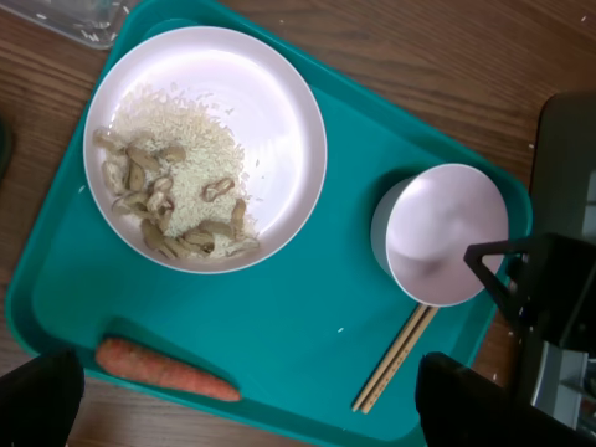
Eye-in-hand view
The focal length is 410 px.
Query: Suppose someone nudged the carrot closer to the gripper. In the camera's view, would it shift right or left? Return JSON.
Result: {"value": "right"}
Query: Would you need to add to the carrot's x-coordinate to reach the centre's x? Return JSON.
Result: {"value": "yes"}
